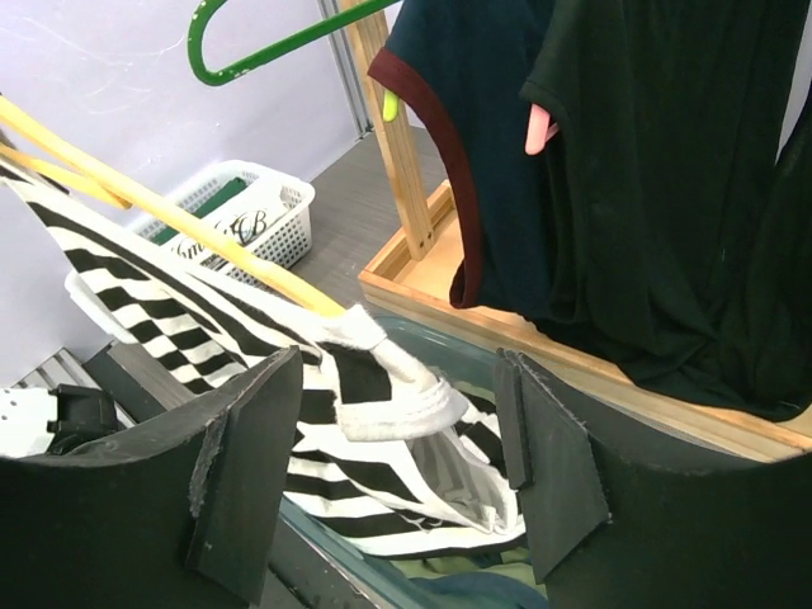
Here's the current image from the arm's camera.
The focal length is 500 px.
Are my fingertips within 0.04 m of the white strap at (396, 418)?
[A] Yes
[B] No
A
